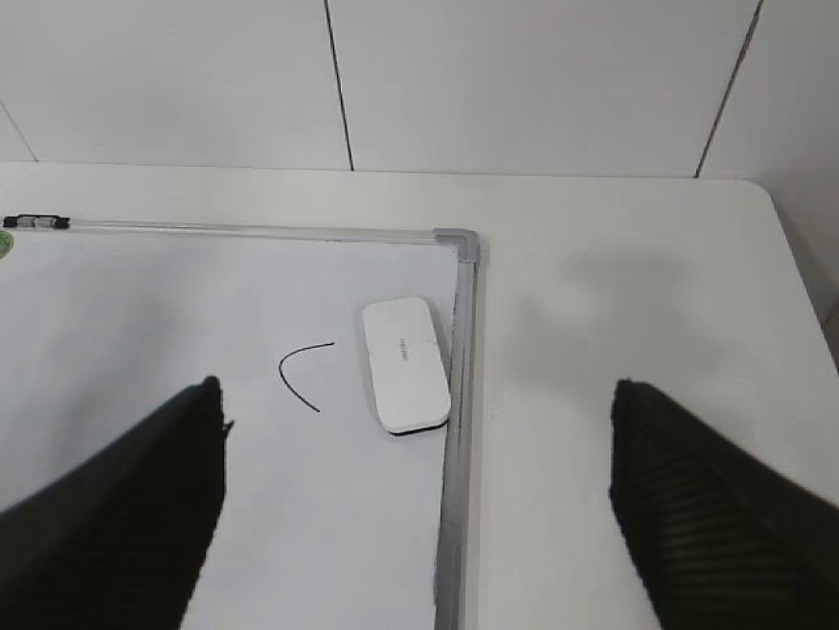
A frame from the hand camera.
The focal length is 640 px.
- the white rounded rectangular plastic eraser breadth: 6cm
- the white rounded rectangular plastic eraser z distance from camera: 57cm
